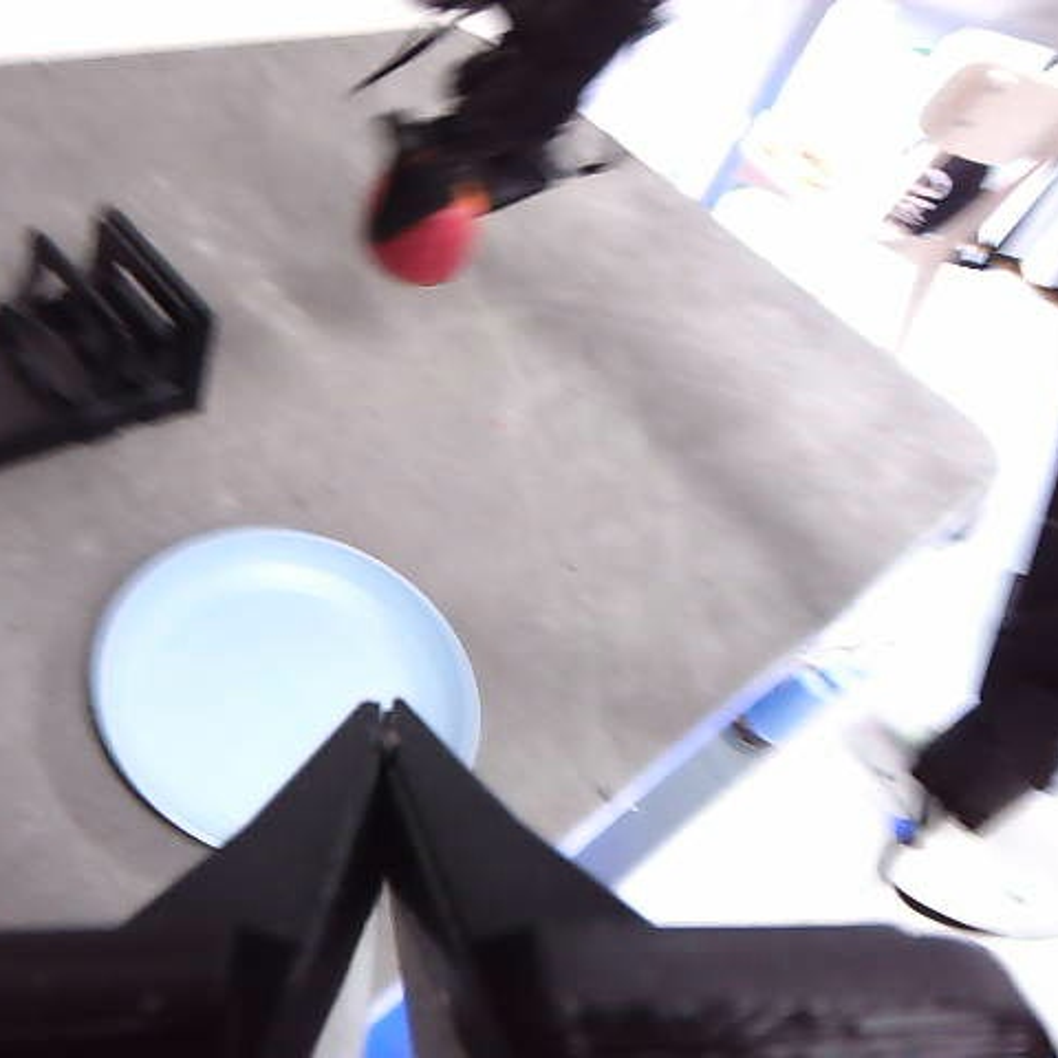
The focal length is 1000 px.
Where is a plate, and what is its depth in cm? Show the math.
Position in the image: (241, 644)
Opposite edges: (97, 727), (443, 615)
Span in the image = sqrt((443 - 97)^2 + (727 - 615)^2) = 364 px
Actual span ≈ 20.1 cm
Depth = focal length * actual span / span in the image = 1000 * 20.1 / 364 = 55.2 cm
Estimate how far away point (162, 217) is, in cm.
78.1
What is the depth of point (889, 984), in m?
0.053
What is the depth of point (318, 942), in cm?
8.1
